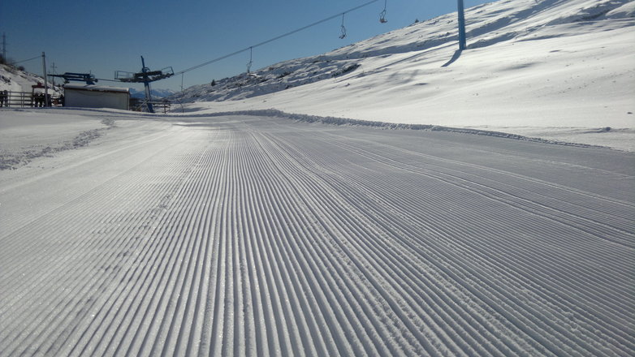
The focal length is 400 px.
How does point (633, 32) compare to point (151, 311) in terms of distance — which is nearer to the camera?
point (151, 311)

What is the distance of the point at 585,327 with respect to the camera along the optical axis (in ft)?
7.36

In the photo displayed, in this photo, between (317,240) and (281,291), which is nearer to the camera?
(281,291)

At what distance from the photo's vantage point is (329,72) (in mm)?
54795

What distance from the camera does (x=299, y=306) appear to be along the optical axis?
2489mm

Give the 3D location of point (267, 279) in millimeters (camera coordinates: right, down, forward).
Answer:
(-356, 720, 2831)

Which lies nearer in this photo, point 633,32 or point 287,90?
point 633,32

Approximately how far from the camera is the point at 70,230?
3.80 metres

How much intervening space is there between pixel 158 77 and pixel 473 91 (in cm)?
5092

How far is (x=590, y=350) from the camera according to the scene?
80.9 inches

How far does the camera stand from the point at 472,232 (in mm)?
3720

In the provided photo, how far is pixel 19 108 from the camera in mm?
29378

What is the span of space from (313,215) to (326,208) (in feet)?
0.94

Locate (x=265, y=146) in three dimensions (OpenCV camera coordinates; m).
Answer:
(-1.36, -0.85, 10.52)

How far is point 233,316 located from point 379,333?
86 centimetres

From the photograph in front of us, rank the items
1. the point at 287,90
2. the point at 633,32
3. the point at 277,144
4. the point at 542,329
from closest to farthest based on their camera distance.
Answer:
1. the point at 542,329
2. the point at 277,144
3. the point at 633,32
4. the point at 287,90

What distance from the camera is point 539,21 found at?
1700 inches

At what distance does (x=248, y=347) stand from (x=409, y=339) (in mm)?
869

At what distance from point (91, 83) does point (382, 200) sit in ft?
179

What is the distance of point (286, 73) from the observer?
6508 cm

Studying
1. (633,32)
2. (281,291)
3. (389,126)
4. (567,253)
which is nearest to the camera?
(281,291)

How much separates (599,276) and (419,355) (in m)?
1.70

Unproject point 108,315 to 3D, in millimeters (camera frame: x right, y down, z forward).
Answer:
(-1242, 812, 2360)
